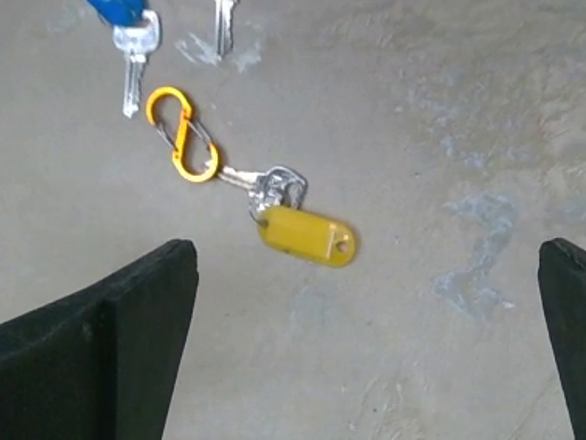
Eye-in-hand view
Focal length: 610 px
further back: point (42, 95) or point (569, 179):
Point (42, 95).
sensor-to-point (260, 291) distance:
12.0 in.
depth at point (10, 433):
3.1 in.
